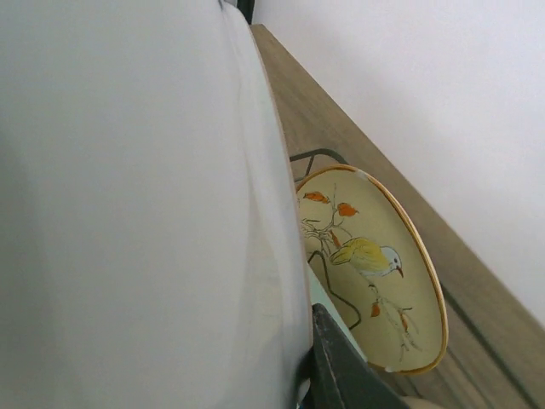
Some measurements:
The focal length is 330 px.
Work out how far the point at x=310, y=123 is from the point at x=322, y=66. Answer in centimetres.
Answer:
13.7 cm
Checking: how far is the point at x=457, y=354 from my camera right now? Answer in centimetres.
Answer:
39.3 cm
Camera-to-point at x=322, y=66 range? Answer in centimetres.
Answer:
63.1 cm
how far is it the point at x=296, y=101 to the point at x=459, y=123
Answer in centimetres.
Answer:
27.3 cm
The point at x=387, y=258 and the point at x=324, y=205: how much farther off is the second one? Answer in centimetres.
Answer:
5.7 cm
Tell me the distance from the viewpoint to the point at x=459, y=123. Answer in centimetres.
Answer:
44.6 cm
